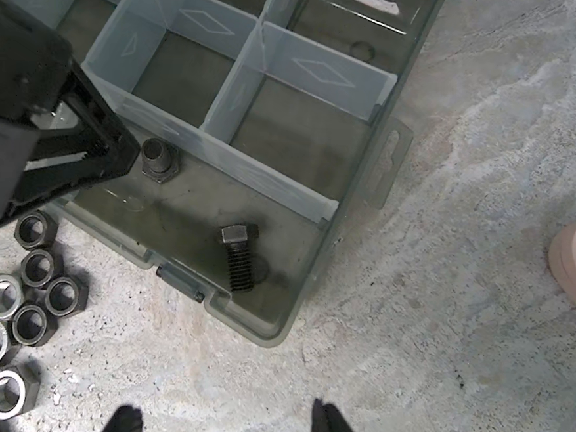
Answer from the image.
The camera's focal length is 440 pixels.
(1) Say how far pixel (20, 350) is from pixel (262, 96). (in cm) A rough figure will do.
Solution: Around 20 centimeters.
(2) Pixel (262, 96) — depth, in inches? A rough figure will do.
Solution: It's roughly 11 inches from the lens.
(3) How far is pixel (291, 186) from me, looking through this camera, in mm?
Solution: 207 millimeters from the camera.
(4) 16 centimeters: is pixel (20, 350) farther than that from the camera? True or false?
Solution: true
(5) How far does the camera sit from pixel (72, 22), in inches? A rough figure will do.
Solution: That's 11 inches.
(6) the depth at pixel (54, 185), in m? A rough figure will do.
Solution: Estimated at 0.15 meters.
